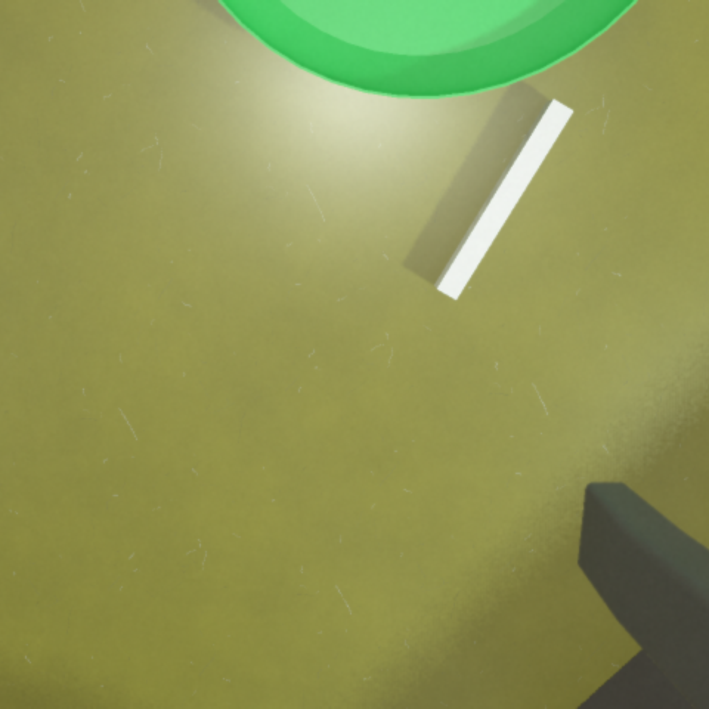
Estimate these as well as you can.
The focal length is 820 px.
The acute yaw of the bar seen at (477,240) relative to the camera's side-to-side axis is 60 degrees.
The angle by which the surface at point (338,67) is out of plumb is 49 degrees.
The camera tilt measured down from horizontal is 78 degrees.
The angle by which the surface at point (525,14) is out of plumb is 90 degrees.
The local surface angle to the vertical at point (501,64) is 51 degrees.
